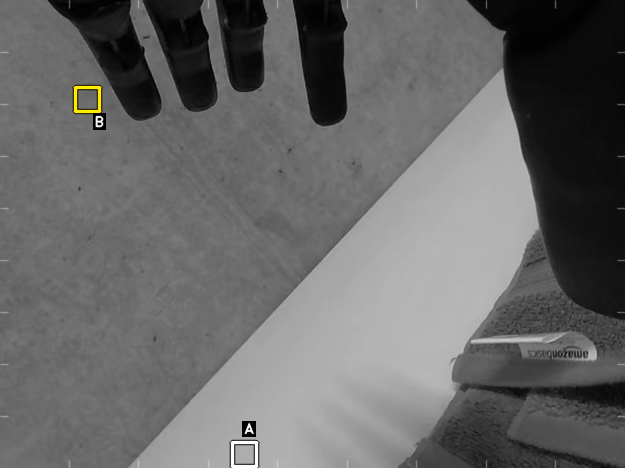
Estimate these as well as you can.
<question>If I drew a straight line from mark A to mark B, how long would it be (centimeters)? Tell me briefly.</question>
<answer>About 49.4 centimeters, straight-line.</answer>
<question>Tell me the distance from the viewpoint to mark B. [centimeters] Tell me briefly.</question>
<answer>It's 59.6 centimeters away.</answer>
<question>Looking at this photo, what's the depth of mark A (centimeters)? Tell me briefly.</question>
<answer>I'd estimate 42.1 centimeters.</answer>
